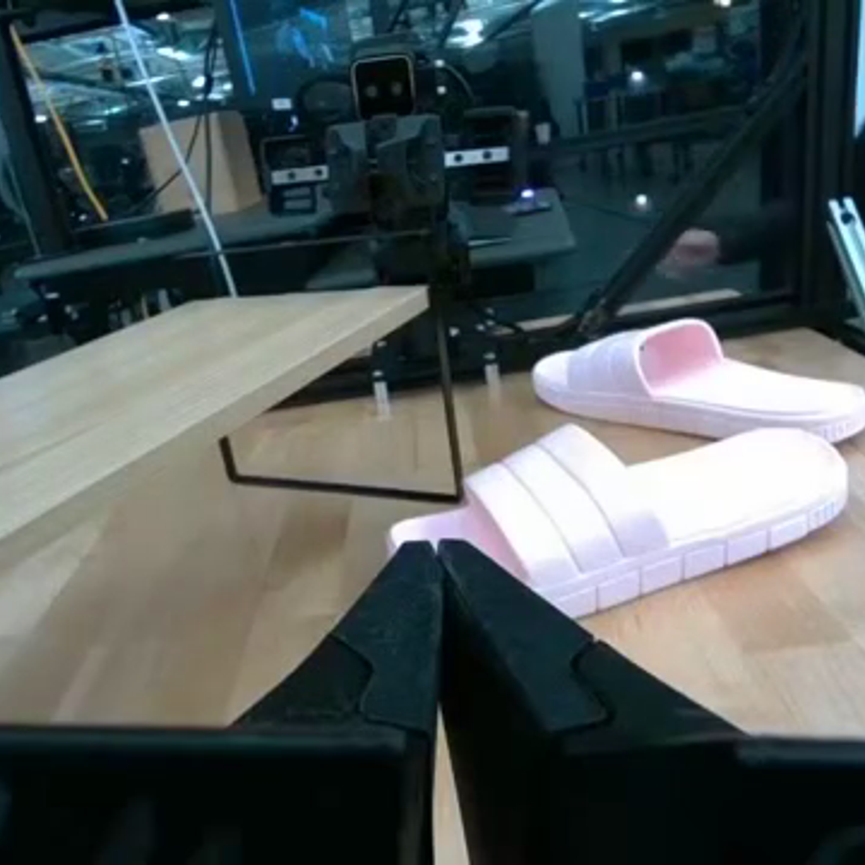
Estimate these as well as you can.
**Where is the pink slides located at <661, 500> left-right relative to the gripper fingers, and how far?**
Something like 14.1 centimeters right.

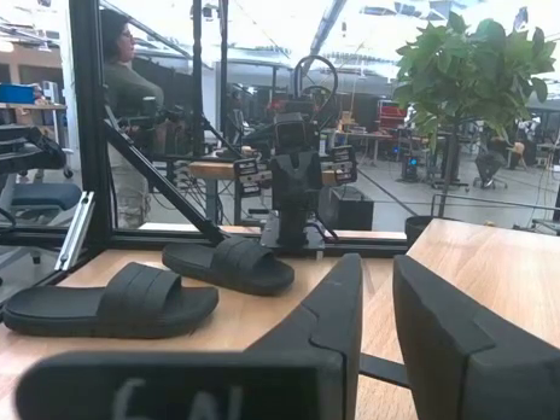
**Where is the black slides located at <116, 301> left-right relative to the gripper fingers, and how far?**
Something like 26.7 centimeters left.

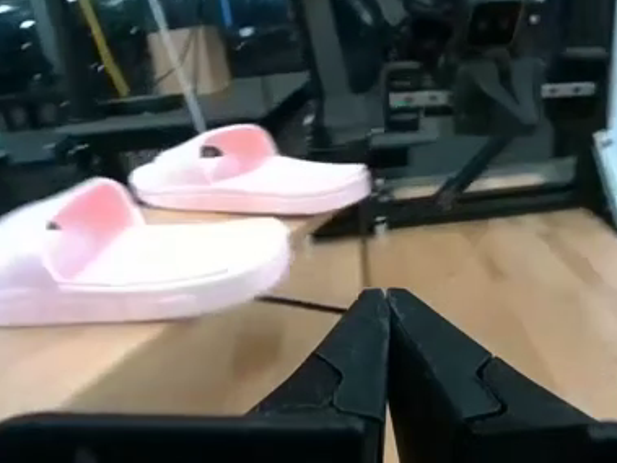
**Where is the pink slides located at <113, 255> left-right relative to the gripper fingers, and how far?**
Something like 15.3 centimeters left.

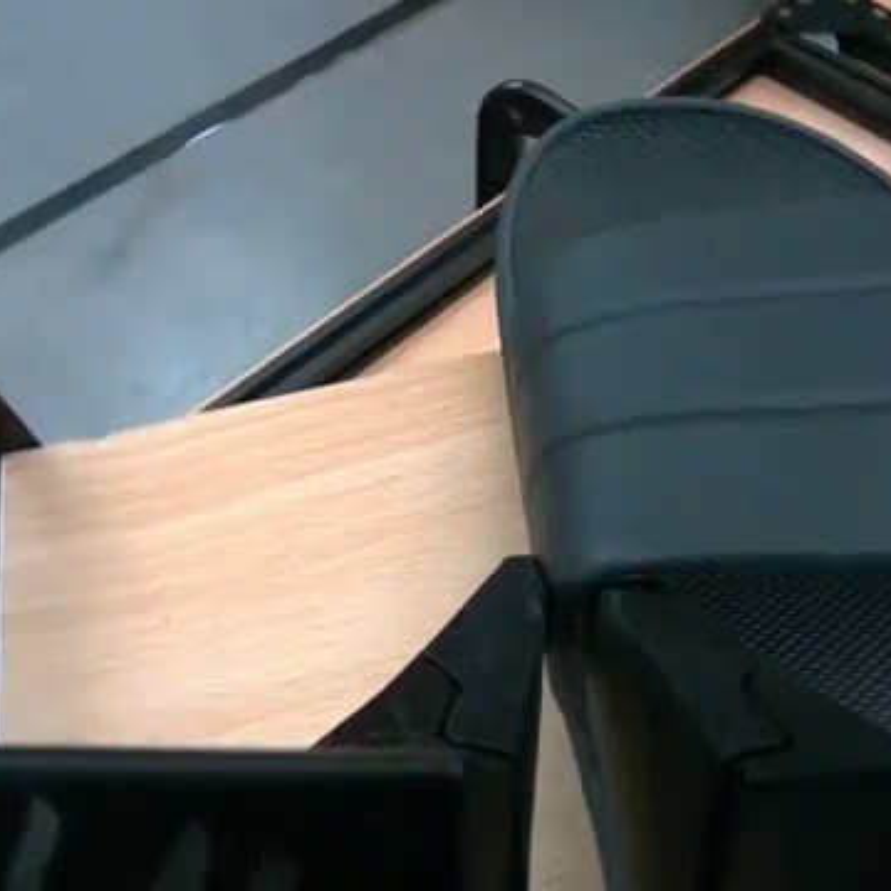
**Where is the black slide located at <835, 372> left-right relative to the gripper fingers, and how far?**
Something like 4.3 centimeters right.

